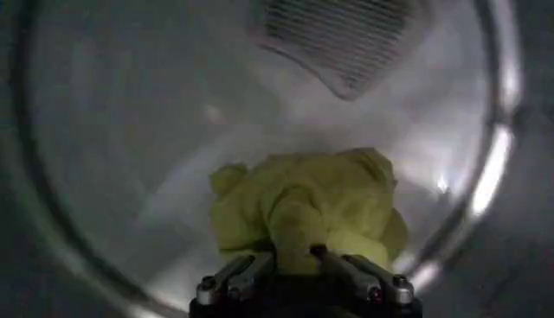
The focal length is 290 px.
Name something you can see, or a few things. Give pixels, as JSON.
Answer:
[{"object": "clothes", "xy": [303, 203]}, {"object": "perforated vent panel", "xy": [342, 39]}]

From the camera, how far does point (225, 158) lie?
0.845ft
